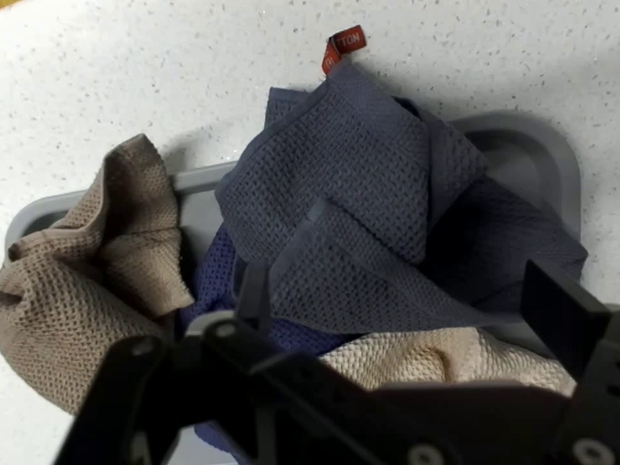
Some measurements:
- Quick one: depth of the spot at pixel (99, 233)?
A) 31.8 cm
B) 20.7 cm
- A) 31.8 cm
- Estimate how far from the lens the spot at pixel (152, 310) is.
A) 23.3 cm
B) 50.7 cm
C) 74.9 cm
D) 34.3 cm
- D) 34.3 cm
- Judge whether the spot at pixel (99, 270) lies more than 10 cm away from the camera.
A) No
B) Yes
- B) Yes
